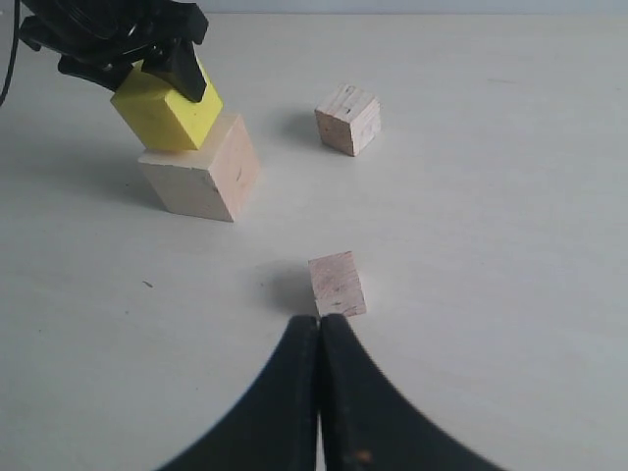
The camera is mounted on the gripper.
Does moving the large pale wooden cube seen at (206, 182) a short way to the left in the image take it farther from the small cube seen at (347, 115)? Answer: yes
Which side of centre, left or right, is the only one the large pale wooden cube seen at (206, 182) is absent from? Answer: right
